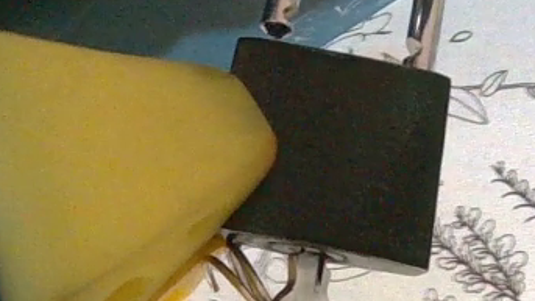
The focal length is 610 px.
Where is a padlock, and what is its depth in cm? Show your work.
Position in the image: (350, 189)
Endpoints: (233, 62), (449, 87)
Apparent size = sqrt((449 - 233)**2 + (87 - 62)**2) = 217 px
Physical size ~ 3.0 cm
Depth = focal length * physical size / apparent size = 610 * 3.0 / 217 = 8.4 cm
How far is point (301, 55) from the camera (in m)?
0.084
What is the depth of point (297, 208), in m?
0.079
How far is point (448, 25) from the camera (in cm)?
12.8
